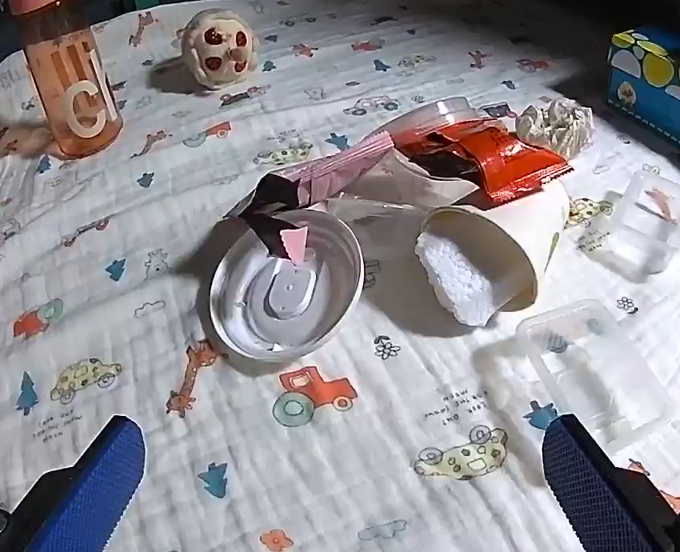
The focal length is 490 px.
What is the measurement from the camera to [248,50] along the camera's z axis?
0.485 m

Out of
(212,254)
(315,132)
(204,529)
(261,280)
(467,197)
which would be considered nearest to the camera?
(204,529)

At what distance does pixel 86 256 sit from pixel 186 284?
9.8cm

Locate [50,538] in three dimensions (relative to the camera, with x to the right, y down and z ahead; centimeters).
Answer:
(-5.0, 4.5, 6.5)

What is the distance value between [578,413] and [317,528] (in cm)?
15.0

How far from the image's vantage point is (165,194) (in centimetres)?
38.0

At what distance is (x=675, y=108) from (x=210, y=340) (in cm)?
45.9

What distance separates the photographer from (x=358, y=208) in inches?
11.22

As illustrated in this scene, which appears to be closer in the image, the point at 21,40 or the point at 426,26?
the point at 21,40

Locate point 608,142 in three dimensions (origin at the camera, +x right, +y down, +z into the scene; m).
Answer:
(0.257, -0.129, 0.411)

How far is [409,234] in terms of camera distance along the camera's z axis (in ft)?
0.934

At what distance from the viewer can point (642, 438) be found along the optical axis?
0.222 meters

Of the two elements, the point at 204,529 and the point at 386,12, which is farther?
the point at 386,12

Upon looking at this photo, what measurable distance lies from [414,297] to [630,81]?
0.347 m

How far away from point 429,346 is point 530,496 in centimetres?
10.3

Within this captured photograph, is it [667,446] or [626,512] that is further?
[667,446]

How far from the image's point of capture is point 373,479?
22.8cm

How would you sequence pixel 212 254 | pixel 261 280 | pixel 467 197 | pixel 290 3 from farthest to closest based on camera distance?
pixel 290 3, pixel 212 254, pixel 261 280, pixel 467 197

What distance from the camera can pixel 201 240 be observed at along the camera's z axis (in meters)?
0.347

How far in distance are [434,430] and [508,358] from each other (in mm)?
63

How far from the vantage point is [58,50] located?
0.360 meters

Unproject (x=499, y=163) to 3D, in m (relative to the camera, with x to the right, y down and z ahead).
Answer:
(0.088, -0.062, 0.259)

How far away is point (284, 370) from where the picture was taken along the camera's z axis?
27.3 cm
